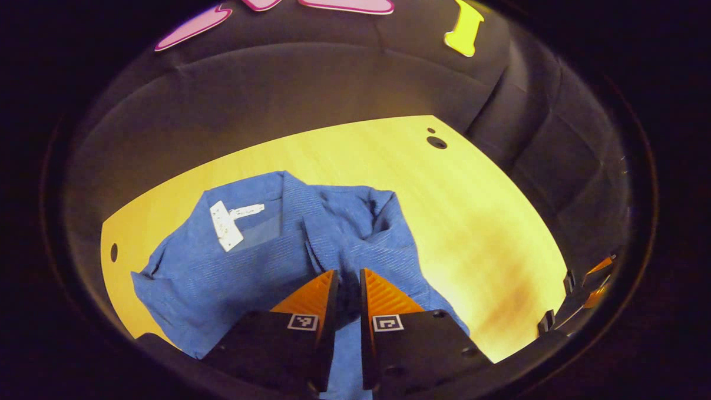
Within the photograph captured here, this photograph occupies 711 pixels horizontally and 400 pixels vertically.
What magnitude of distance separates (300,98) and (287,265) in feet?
0.945

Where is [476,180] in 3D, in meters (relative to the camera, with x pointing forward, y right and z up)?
(0.343, 0.258, 0.050)

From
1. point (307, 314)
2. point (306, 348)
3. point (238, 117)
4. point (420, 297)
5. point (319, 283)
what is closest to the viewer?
point (306, 348)

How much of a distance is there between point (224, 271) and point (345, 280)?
129 millimetres

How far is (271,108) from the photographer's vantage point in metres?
0.257

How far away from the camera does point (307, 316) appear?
2.67 inches

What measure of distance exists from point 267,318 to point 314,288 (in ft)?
0.145

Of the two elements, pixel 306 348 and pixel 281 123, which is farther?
pixel 281 123

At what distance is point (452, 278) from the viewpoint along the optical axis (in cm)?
20.7

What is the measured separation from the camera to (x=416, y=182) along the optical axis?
302mm

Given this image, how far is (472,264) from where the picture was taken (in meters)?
0.221

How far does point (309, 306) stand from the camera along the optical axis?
0.082 metres

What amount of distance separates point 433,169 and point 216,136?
0.395 m

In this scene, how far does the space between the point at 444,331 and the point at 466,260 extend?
0.215m

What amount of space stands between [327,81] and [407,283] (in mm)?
347

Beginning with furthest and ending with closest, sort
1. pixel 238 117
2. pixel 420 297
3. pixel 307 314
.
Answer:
1. pixel 238 117
2. pixel 420 297
3. pixel 307 314

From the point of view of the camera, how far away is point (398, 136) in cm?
37.6

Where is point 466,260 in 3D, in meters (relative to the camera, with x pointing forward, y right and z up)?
(0.224, 0.160, -0.097)

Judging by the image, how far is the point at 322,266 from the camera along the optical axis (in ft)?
0.547

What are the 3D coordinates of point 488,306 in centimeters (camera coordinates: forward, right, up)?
(17.9, 19.5, -17.0)

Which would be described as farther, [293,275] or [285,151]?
[285,151]

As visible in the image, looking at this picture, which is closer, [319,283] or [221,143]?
[319,283]

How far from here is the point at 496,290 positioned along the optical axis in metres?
0.194
